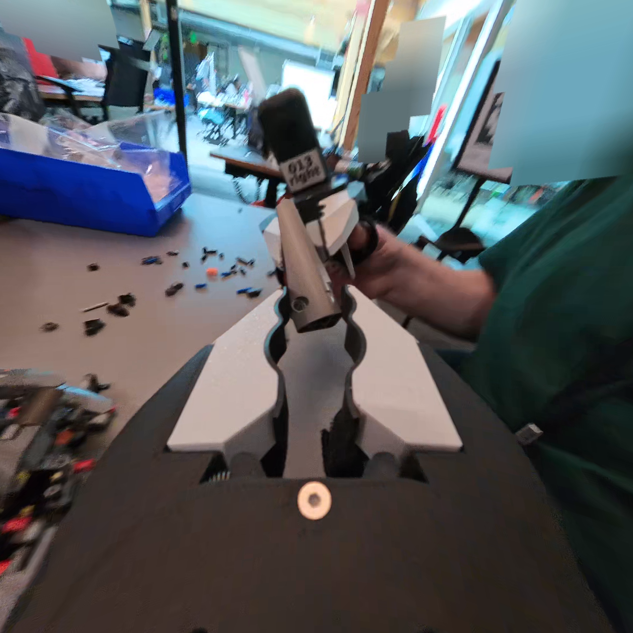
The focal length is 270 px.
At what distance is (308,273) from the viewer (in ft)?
0.461

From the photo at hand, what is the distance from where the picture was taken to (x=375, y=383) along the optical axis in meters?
0.078

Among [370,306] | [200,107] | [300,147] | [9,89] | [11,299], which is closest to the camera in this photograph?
[370,306]

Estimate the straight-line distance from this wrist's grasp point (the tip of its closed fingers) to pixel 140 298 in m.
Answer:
0.285

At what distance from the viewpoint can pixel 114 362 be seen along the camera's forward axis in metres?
0.253

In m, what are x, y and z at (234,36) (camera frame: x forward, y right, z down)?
(4.849, -1.502, -5.119)

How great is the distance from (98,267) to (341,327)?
34.3 centimetres

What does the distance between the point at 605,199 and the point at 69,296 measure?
0.559 metres

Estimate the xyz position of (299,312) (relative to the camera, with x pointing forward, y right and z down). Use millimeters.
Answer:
(137, -9, -2)

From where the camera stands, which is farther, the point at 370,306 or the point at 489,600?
the point at 370,306

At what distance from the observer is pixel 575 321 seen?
211 millimetres

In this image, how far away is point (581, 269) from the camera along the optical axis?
0.724ft

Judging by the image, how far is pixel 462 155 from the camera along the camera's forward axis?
94.4cm

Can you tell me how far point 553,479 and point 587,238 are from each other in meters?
0.200

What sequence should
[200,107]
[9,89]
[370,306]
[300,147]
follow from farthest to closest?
[200,107] > [9,89] > [300,147] > [370,306]

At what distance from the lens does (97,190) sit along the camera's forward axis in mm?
398

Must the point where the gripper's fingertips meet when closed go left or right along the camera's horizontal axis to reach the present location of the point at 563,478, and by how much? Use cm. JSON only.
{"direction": "right", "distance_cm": 16.4}

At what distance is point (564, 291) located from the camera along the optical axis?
226 millimetres

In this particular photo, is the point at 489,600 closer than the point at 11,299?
Yes

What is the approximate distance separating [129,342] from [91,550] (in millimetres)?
275

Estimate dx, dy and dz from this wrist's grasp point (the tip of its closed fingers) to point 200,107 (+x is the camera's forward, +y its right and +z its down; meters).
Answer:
(4.719, -2.125, -3.809)

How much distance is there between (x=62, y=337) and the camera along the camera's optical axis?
0.262 meters

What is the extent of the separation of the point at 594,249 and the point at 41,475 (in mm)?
423

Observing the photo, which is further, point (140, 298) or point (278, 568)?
point (140, 298)

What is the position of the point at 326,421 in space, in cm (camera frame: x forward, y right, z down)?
(25.2, 1.0, 9.9)

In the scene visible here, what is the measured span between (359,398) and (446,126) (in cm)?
466.1

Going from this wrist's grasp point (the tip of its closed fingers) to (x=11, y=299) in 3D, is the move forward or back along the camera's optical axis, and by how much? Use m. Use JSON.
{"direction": "forward", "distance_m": 0.136}
